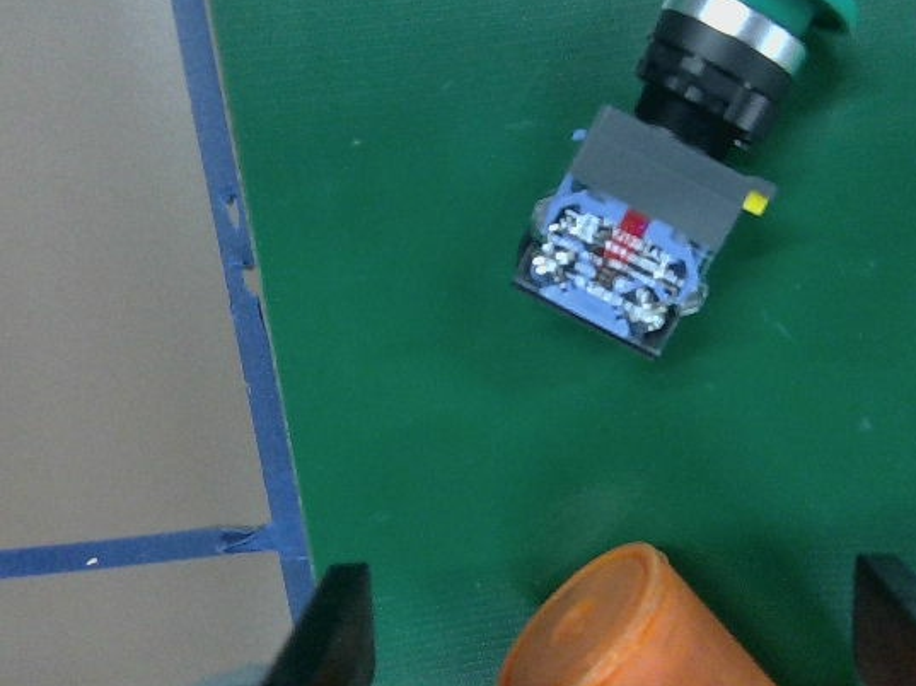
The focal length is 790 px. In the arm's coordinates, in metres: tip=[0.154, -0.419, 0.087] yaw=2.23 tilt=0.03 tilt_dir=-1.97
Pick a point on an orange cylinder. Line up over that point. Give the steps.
Orange cylinder: at (638, 633)
Where the gripper would land: (603, 542)
Gap right in the image ≈ 0.006 m
Gap up in the image ≈ -0.007 m
Image right, in the arm's axes = (cos(yaw), sin(yaw)) = (cos(2.23), sin(2.23)) = (-0.612, 0.790)
Image up, in the arm's axes = (-sin(yaw), cos(yaw)) = (-0.790, -0.612)
Move = gap right × image right + gap up × image up = 0.006 × (-0.612, 0.790) + (-0.007) × (-0.790, -0.612) = (0.002, 0.009) m
New position = tip + move = (0.154, -0.419) + (0.002, 0.009) = (0.156, -0.410) m
Length of the move = √(0.002² + 0.009²) = 0.009 m
Lined up before the move (within 0.02 m)? 0.009 < 0.02, so yes
